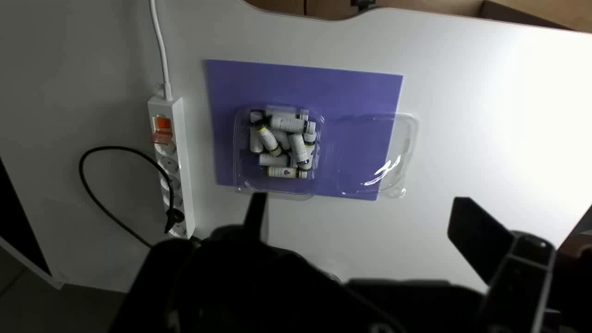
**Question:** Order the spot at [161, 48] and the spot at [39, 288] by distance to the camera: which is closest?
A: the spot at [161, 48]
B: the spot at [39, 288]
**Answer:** A: the spot at [161, 48]

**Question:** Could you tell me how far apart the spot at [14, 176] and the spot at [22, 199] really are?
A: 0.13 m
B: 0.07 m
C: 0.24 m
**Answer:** B: 0.07 m

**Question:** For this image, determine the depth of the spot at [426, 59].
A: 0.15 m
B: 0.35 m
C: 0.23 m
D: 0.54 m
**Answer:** D: 0.54 m

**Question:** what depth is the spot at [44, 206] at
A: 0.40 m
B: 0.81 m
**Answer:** B: 0.81 m

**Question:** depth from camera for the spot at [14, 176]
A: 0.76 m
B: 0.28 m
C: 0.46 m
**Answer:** A: 0.76 m

